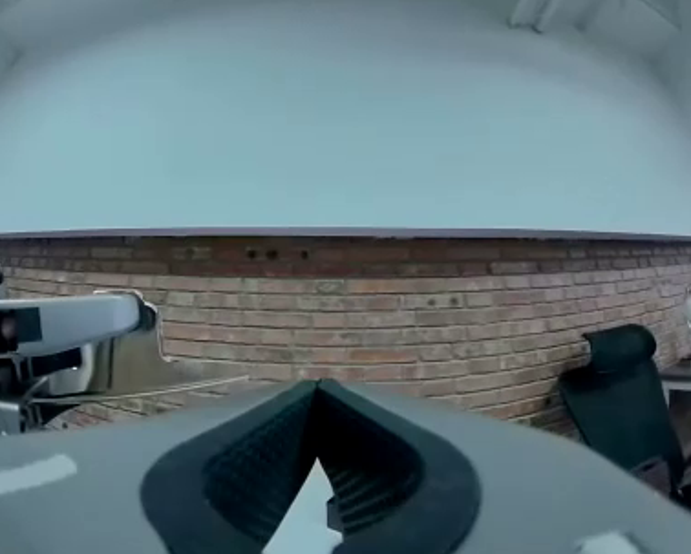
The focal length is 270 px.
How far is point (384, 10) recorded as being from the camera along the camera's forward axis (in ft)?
3.638

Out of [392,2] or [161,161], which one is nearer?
[161,161]

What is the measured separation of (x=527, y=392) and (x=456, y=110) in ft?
3.727

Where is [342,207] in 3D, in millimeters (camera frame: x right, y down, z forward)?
(-7, -225, 879)

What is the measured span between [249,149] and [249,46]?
0.649m

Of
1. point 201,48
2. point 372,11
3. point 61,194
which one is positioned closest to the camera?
point 61,194

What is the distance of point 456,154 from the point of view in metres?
0.948

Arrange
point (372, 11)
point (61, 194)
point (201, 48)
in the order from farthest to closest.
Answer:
1. point (372, 11)
2. point (201, 48)
3. point (61, 194)

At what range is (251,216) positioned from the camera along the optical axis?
0.854m

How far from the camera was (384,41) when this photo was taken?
3.449 feet

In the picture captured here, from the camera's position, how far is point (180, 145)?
0.887 m

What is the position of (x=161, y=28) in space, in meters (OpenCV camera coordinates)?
(-1.056, -1.442, 1.019)

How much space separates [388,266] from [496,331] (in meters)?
0.471

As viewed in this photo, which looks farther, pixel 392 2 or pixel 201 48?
pixel 392 2

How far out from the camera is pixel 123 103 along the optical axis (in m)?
0.913

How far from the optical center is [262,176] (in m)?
0.883

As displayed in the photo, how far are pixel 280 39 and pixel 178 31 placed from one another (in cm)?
65.6

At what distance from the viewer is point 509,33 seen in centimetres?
114.8

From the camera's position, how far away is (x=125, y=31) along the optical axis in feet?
3.323

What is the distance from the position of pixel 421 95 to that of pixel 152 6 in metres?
1.930

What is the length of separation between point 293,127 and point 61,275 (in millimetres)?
1239

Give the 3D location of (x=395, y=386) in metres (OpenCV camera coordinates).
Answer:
(0.172, 0.371, 0.921)

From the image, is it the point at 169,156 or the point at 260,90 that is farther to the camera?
the point at 260,90
